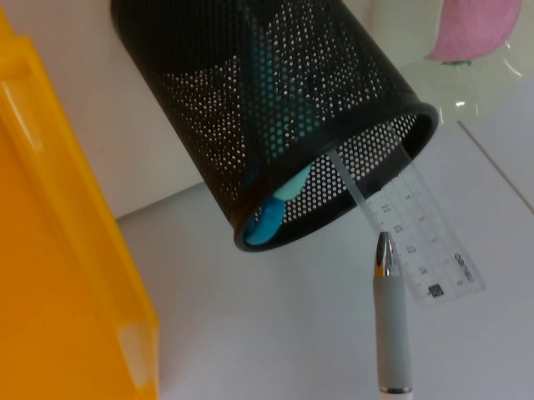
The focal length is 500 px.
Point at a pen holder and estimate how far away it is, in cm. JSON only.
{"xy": [264, 85], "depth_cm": 15.2}
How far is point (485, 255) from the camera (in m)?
0.389
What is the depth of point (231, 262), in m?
0.354
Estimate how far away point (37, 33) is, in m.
0.188
